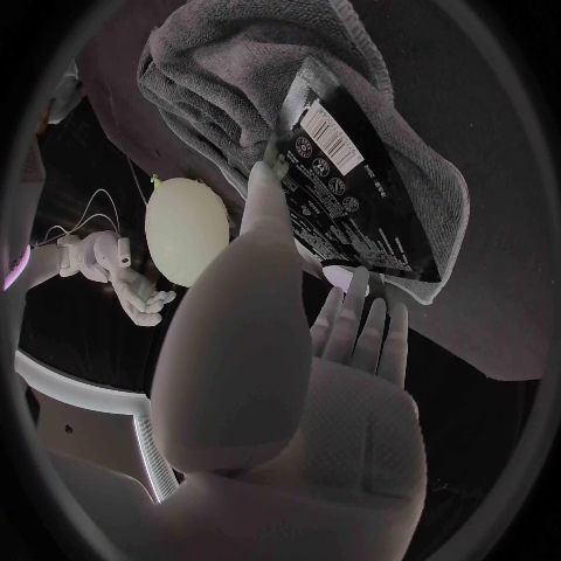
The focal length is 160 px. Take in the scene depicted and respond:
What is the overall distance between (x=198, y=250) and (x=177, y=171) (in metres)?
0.175

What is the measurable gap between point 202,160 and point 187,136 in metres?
0.076

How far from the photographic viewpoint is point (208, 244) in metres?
0.256

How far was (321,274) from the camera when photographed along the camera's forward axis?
0.284 m

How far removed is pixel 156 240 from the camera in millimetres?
216

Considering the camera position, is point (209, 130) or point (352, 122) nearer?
point (352, 122)

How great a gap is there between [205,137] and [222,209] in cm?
15.6

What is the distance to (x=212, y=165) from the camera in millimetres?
191

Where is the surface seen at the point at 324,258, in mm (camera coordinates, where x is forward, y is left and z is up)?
(203, -55, 23)

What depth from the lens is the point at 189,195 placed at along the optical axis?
8.92 inches

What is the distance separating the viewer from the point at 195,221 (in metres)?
0.234

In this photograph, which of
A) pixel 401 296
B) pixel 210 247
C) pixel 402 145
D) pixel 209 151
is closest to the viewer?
pixel 402 145

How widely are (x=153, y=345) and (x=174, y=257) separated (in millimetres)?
1380

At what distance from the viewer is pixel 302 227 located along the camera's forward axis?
0.158m

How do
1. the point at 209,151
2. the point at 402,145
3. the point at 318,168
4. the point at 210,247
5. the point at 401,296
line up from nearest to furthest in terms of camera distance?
the point at 402,145, the point at 318,168, the point at 209,151, the point at 401,296, the point at 210,247

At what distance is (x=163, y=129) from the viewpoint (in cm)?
15.4

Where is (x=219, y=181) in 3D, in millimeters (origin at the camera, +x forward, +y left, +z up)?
(224, 101, 127)

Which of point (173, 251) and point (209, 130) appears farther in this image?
point (173, 251)

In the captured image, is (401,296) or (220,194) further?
(220,194)

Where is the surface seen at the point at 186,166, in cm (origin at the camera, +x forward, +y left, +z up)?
(23.1, 17.4, 16.7)

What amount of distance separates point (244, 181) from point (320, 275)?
19.2 centimetres

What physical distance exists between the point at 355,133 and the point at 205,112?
97 millimetres

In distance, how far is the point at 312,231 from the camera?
15.4 centimetres
